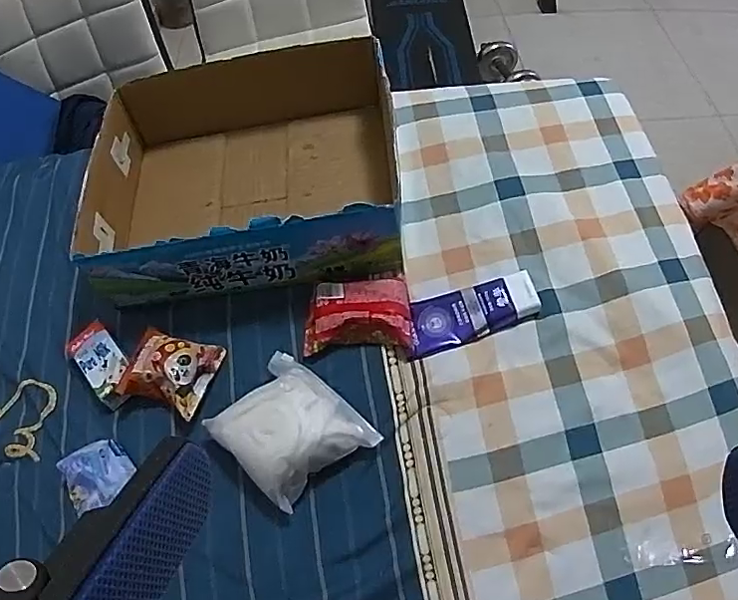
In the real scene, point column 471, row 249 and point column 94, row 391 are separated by 43 centimetres, point to point.
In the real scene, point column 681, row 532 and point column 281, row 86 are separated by 65 centimetres, point to point.
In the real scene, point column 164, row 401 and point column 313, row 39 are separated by 101 centimetres, point to point.
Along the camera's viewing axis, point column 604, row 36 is 185 centimetres out.
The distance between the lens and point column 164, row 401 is 59 centimetres.
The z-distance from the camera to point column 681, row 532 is 47 centimetres.
